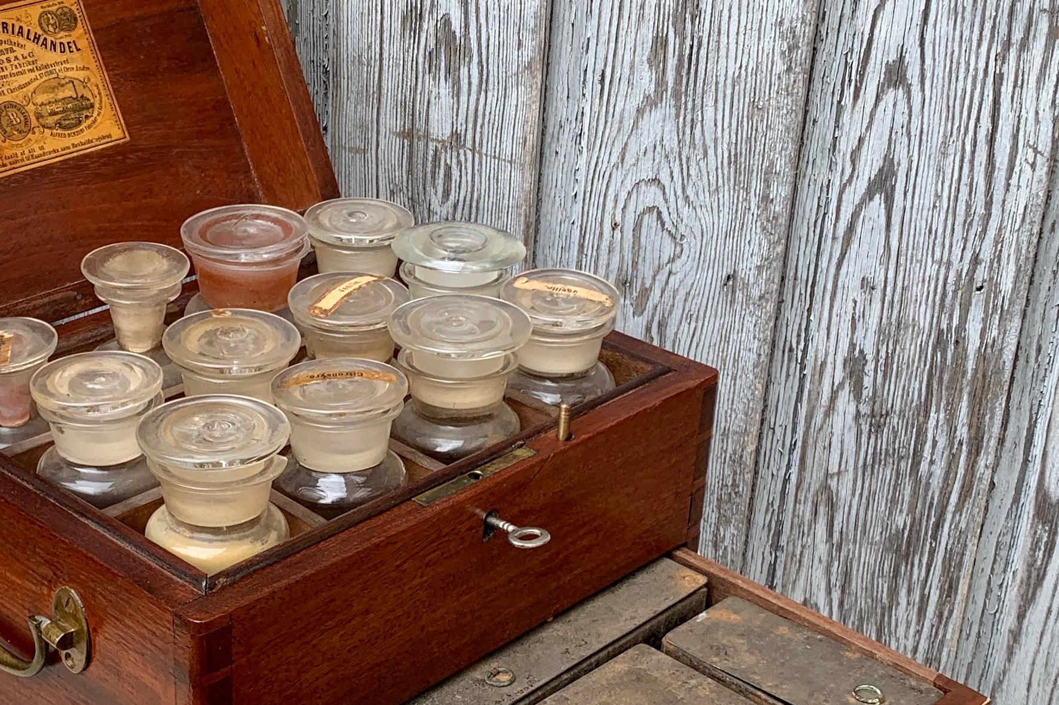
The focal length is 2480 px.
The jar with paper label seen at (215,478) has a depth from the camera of eighty-six centimetres.
